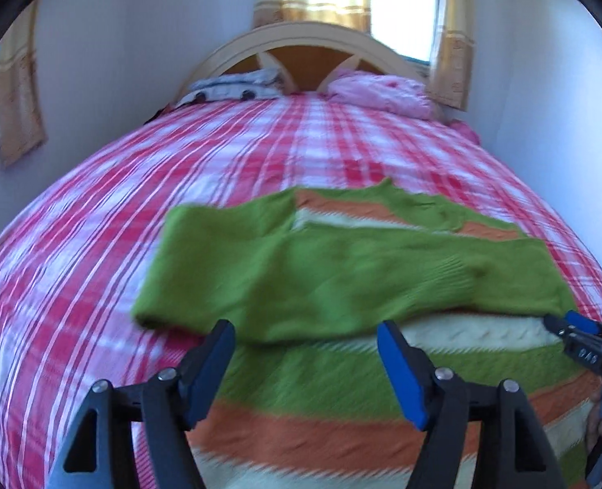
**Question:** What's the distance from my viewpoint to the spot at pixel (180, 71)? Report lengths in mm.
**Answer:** 1301 mm

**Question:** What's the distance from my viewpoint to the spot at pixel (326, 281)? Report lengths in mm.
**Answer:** 188 mm

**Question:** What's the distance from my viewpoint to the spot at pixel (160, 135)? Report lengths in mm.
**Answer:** 635 mm

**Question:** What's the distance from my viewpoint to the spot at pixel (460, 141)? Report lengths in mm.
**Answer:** 804 mm

